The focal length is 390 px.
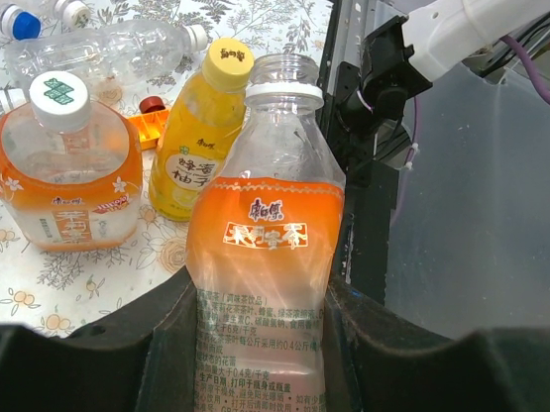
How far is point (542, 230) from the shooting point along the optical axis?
2.088 ft

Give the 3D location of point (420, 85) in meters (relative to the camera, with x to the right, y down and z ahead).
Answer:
(0.160, -0.132, 0.432)

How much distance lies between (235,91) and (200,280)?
0.170 meters

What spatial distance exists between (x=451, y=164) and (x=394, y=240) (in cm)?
18.6

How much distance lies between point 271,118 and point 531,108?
31.73 inches

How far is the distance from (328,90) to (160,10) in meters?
0.255

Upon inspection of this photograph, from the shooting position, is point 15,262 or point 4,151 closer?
point 4,151

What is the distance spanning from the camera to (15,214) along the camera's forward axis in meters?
0.261

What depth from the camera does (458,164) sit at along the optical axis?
61.6cm

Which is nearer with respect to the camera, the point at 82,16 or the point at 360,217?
the point at 82,16

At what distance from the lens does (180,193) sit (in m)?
0.352

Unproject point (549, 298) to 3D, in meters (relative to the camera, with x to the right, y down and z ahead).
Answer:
(0.411, 0.139, 0.585)

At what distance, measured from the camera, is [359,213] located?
0.508 meters

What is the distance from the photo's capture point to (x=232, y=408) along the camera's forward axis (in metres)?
0.098

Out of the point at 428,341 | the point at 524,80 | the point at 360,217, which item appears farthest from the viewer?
the point at 524,80

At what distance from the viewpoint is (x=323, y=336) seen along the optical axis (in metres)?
0.099

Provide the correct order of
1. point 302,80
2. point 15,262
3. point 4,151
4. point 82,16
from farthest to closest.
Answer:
point 82,16
point 15,262
point 4,151
point 302,80

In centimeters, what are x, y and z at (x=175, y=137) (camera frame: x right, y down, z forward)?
(-7.5, -5.2, 29.1)

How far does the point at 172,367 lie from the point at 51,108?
0.586 feet

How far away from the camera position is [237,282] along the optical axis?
103mm

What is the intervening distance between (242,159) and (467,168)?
23.21 inches

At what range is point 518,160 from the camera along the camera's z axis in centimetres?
68.0
